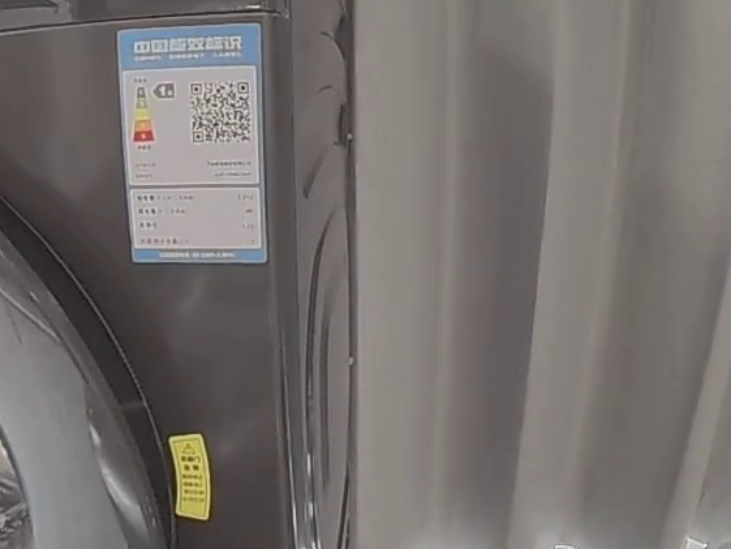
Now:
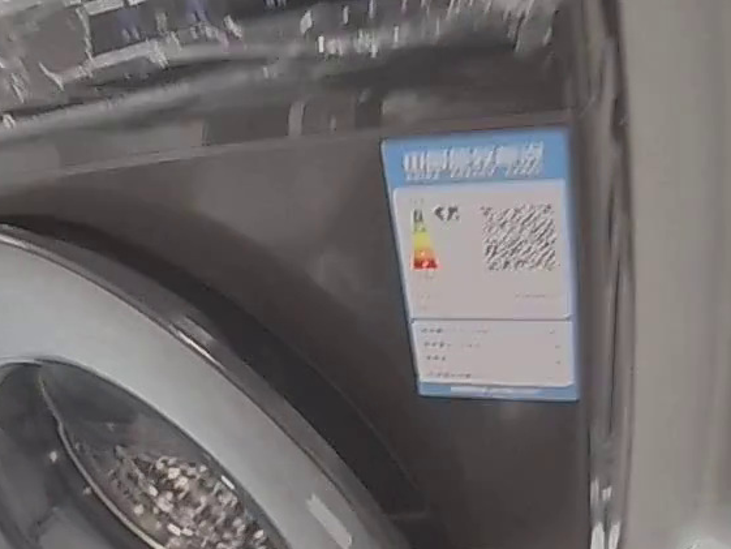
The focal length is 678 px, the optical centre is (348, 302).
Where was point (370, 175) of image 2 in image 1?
[105, 60]
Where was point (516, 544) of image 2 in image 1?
[221, 428]
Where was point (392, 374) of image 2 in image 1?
[111, 244]
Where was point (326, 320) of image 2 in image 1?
[56, 194]
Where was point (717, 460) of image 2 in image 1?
[442, 471]
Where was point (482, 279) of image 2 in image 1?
[189, 150]
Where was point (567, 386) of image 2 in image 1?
[256, 251]
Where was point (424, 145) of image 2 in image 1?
[150, 33]
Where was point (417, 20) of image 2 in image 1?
out of view
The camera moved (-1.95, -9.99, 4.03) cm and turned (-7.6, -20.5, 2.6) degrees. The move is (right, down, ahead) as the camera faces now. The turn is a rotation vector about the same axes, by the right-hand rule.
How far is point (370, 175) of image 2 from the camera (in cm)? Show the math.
Same point in image 1: (105, 60)
Lens distortion: too large to triangulate
Depth by eye ~ 25.4 cm
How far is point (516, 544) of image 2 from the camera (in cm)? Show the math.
Same point in image 1: (221, 428)
Lens distortion: too large to triangulate
Depth by eye ~ 31.0 cm
